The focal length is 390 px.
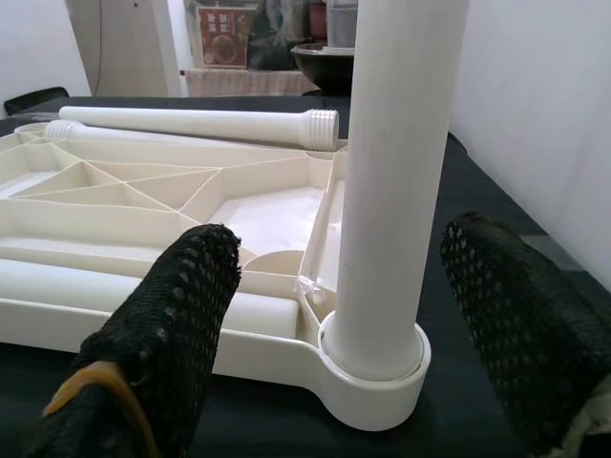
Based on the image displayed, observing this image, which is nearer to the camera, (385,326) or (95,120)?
(385,326)

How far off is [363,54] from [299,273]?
0.412ft

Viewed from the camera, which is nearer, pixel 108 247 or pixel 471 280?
pixel 471 280

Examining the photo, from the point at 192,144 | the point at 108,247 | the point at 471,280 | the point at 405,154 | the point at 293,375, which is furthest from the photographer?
the point at 192,144

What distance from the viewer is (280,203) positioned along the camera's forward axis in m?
0.37

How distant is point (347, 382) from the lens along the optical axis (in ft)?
0.54

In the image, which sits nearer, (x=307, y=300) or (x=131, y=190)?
(x=307, y=300)

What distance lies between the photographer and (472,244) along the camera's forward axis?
0.09 metres

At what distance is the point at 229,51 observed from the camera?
1201mm

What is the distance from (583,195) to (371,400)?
0.960ft

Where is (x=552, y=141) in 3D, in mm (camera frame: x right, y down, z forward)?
(245, -85, 389)

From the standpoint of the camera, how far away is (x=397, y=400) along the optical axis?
0.17 metres

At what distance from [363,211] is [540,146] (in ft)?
1.17

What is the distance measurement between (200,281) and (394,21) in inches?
3.72

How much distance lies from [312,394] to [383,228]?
10.0 centimetres

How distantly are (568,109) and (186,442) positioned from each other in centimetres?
42.8

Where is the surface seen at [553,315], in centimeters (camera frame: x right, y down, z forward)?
(3.8, 1.4, 6.1)

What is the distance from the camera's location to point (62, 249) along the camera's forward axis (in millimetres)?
283

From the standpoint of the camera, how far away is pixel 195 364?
6.8 cm

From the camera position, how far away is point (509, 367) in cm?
7.0

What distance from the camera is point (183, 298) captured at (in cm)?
6.8

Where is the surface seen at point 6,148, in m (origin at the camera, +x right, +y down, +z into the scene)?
(-0.356, -0.092, 0.455)

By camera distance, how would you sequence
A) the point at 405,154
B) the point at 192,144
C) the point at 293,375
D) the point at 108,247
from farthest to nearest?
the point at 192,144, the point at 108,247, the point at 293,375, the point at 405,154
